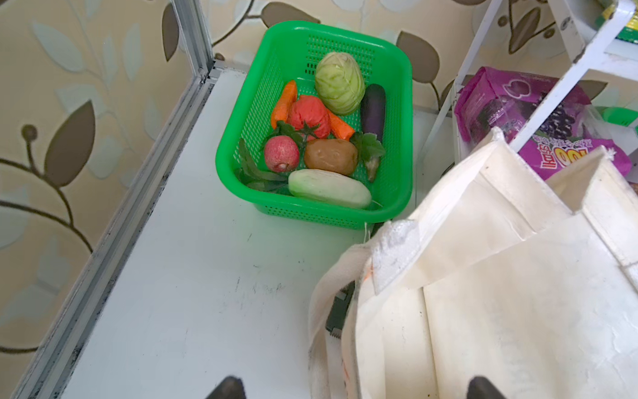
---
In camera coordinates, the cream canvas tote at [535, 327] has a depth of 0.267 metres.
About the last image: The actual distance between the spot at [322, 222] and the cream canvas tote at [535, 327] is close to 0.299 metres.
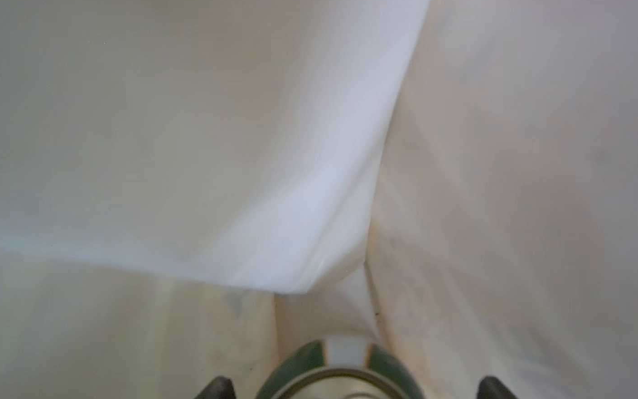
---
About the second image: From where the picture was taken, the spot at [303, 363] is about 0.095 metres away.
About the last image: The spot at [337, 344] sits 0.098 metres from the camera.
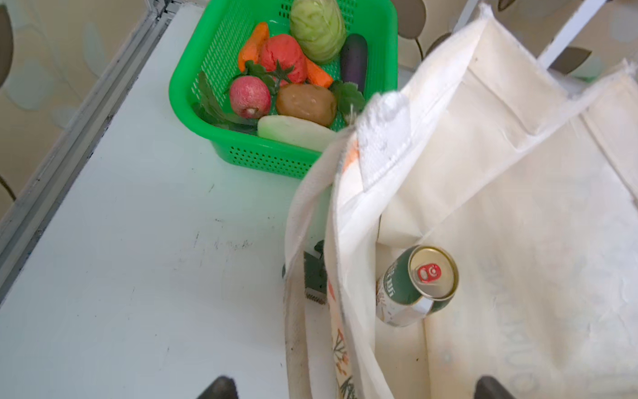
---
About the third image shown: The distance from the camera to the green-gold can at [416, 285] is 0.273 metres.
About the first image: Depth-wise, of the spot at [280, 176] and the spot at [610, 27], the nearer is the spot at [610, 27].
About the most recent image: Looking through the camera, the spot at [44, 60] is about 0.432 metres away.
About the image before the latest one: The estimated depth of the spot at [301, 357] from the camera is 0.098 metres.
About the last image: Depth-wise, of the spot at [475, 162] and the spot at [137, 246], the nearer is the spot at [475, 162].
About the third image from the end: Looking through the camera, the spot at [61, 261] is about 0.434 metres away.
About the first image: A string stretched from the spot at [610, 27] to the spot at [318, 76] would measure 0.424 metres.
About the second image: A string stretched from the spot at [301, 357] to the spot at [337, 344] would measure 0.013 metres.
